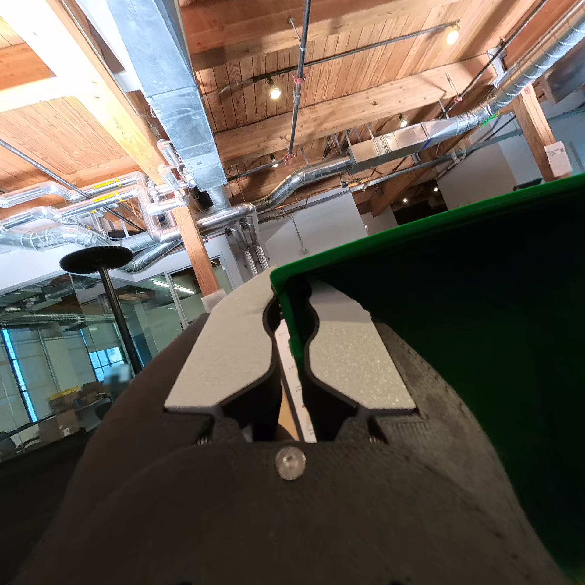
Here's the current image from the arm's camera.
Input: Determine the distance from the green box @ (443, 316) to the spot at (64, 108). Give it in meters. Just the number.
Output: 3.31
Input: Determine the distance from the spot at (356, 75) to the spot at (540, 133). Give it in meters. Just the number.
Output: 2.62
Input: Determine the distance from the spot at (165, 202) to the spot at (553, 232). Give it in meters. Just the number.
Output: 2.99
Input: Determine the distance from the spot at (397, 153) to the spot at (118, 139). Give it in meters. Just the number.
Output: 3.40
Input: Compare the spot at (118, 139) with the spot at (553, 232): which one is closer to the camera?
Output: spot at (553, 232)
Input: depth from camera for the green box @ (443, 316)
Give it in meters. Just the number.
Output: 0.20
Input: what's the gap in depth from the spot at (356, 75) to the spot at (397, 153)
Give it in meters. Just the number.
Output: 0.59
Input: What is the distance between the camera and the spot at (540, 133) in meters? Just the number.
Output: 3.29
